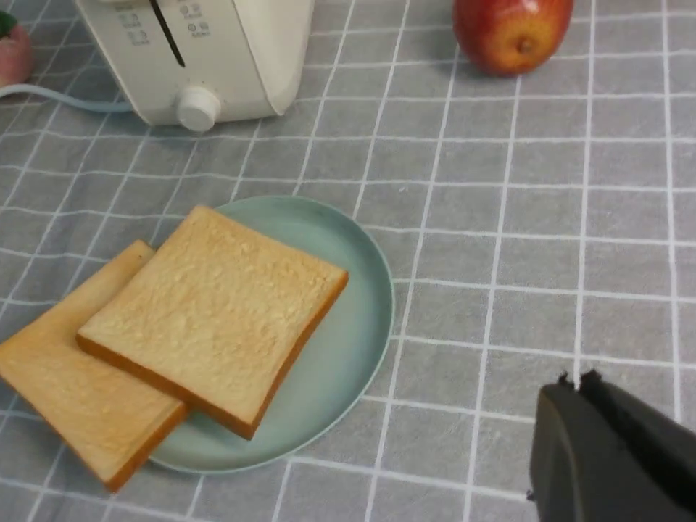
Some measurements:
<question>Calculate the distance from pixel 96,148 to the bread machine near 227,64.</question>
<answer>0.168 metres</answer>
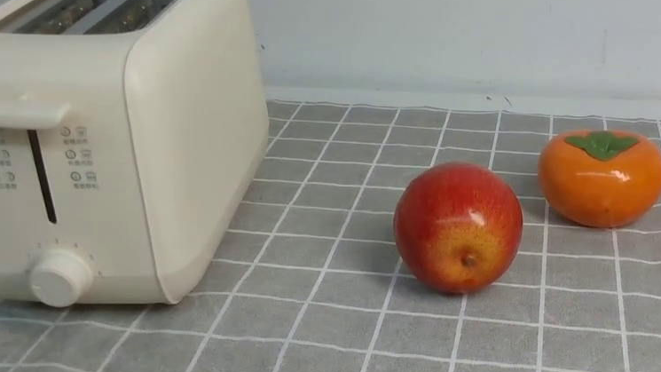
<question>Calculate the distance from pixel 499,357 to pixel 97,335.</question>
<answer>0.235 metres</answer>
